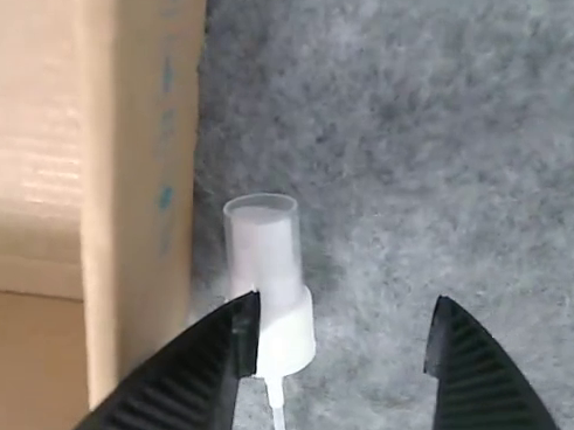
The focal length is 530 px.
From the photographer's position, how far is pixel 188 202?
132 mm

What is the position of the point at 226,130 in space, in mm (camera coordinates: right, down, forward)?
(-15, -20, 128)

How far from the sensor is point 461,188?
0.127 meters

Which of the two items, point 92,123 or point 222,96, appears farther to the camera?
point 222,96

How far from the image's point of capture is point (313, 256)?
0.453ft

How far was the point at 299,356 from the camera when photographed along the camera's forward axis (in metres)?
0.139

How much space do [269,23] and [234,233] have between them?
1.90 inches

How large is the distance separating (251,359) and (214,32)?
7.4 cm

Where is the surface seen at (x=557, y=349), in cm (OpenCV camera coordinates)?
(7.5, 3.8, 14.3)

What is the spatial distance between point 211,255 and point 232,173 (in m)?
0.024

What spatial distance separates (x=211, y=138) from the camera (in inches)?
5.09

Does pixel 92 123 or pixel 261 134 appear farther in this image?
pixel 261 134

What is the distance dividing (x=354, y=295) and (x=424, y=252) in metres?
0.022

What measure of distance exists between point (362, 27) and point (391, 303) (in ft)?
0.232

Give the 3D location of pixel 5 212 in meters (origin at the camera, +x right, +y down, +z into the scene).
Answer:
(-0.075, -0.001, 0.145)

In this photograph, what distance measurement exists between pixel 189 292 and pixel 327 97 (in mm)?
65

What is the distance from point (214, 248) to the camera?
0.141m

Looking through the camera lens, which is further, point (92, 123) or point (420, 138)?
point (420, 138)

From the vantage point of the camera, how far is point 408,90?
0.120 meters

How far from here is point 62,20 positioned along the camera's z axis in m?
0.124

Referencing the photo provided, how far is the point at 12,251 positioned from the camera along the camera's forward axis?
14.9cm
